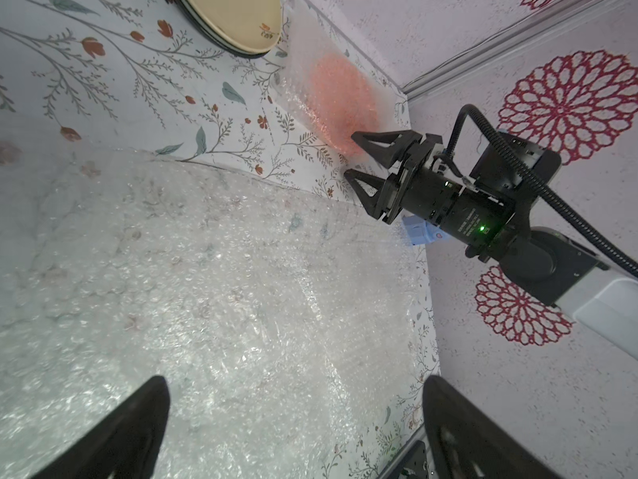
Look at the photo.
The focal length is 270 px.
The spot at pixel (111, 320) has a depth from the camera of 0.185 meters.
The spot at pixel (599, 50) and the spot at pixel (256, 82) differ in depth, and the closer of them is the spot at pixel (256, 82).
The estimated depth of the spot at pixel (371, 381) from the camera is 0.414 meters.
